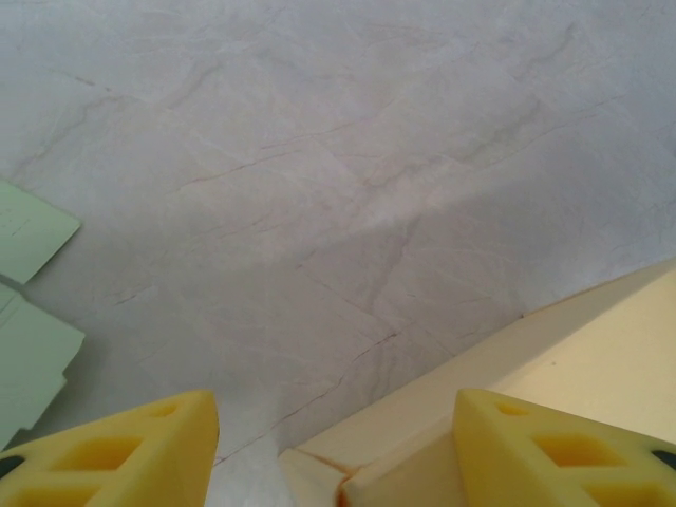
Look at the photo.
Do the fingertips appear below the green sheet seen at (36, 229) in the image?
Yes.
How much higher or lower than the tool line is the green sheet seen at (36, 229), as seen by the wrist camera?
3 mm up relative to the gripper axis.
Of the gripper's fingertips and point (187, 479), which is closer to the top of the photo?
The gripper's fingertips are closer to the top edge than point (187, 479).
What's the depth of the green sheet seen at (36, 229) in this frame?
It's roughly 180 mm from the lens.
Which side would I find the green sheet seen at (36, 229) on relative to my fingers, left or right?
The green sheet seen at (36, 229)? left.
